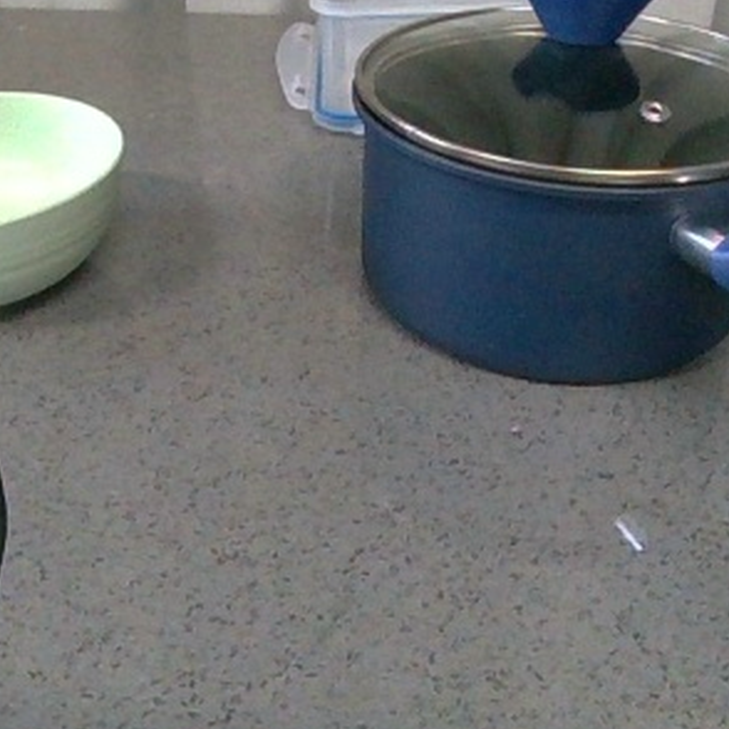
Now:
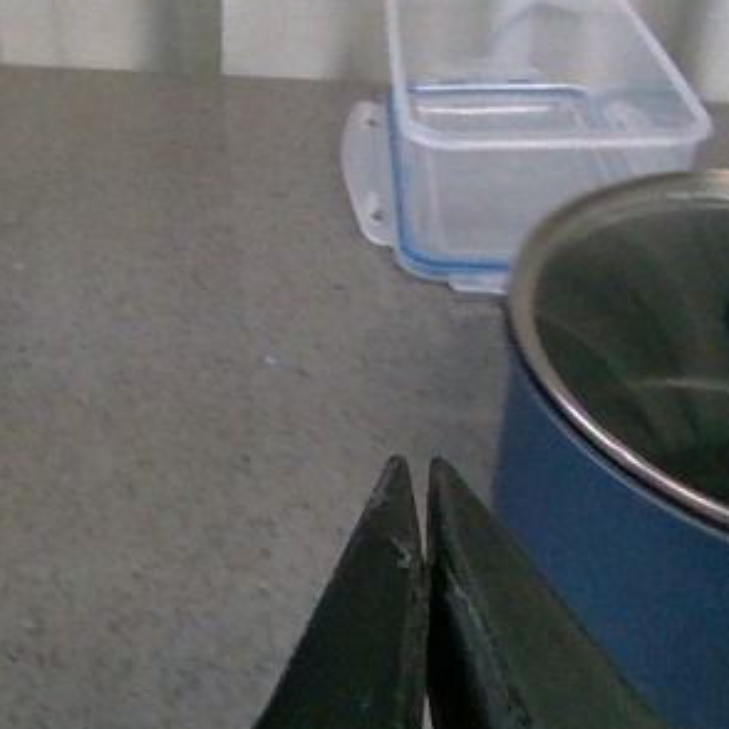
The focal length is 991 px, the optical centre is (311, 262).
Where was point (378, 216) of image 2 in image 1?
[300, 91]
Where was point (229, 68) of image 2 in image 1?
[191, 7]
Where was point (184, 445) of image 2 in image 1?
[135, 228]
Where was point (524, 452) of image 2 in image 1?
[367, 172]
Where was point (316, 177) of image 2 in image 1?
[257, 75]
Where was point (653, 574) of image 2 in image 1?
[442, 222]
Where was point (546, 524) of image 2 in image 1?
[382, 220]
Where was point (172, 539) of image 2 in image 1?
[121, 277]
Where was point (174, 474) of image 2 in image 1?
[126, 243]
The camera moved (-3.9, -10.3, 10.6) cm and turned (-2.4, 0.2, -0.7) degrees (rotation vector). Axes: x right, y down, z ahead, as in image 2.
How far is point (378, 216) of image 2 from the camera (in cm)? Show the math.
Match in image 1: (300, 91)
Lens distortion: small
With the camera's turn undone = (300, 91) rotated by (2.4, -0.2, 0.7) degrees = (299, 48)
Disparity in y = 48 - 216 = -168 px
Pixels from centre = 48 - 262 = -214 px
Depth = (focal length * move down - pixels from centre * move ahead) / disparity = (991 * (-10.3) - (-214) * 10.6) / (-168) = (-10207.3 - (-2268.4)) / (-168) = -7938.9 / (-168) = 47.3 cm
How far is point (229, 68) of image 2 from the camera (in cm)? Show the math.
Match in image 1: (191, 7)
Lens distortion: small
With the camera's turn undone = (191, 7) rotated by (2.4, -0.2, 0.7) degrees = (189, -39)
Disparity in y = -39 - 68 = -107 px
Pixels from centre = -39 - 262 = -301 px
Depth = (focal length * move down - pixels from centre * move ahead) / disparity = (991 * (-10.3) - (-301) * 10.6) / (-107) = (-10207.3 - (-3190.6)) / (-107) = -7016.7 / (-107) = 65.6 cm
